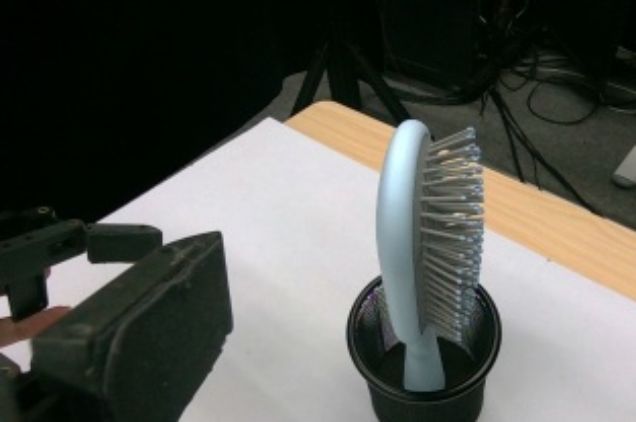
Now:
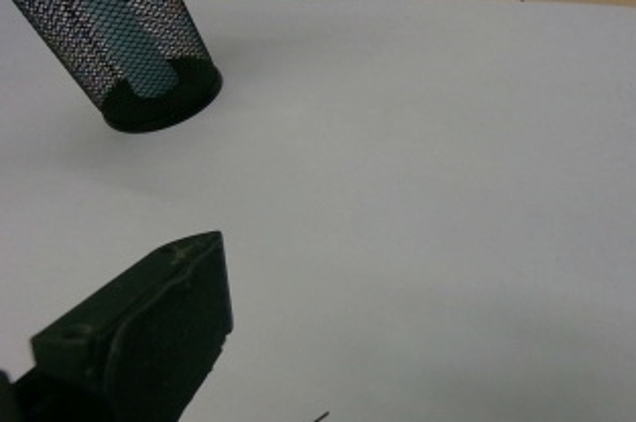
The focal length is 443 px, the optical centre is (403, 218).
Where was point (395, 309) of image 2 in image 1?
out of view
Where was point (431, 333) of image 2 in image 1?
out of view
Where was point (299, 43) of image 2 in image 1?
[557, 354]
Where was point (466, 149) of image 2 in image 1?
out of view
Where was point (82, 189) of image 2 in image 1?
out of view
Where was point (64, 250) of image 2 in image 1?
out of view
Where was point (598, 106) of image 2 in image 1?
out of view
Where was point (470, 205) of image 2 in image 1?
out of view
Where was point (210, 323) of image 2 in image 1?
on the gripper
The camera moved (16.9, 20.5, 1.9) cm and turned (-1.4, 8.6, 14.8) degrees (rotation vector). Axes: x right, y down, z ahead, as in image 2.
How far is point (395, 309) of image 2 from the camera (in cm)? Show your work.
Same point in image 1: out of view, so can't triangulate
Estimated depth ≈ 18.4 cm
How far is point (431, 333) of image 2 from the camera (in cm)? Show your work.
Same point in image 1: out of view, so can't triangulate
Estimated depth ≈ 17.6 cm
